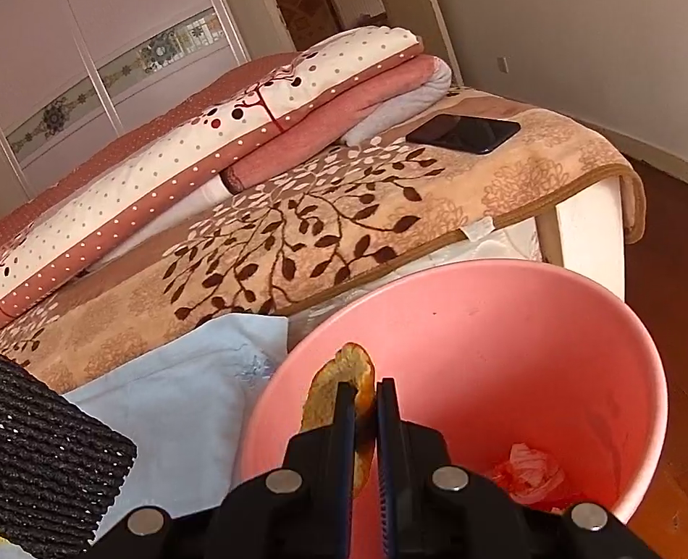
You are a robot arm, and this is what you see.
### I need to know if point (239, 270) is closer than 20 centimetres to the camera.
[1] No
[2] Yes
1

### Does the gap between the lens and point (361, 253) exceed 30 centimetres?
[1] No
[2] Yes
2

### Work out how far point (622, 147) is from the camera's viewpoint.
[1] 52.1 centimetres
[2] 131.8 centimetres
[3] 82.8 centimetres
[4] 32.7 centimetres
2

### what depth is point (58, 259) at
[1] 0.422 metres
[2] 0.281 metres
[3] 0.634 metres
3

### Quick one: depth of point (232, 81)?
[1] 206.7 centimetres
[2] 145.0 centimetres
2

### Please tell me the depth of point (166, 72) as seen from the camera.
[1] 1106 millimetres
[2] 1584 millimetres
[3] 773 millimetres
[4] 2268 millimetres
4

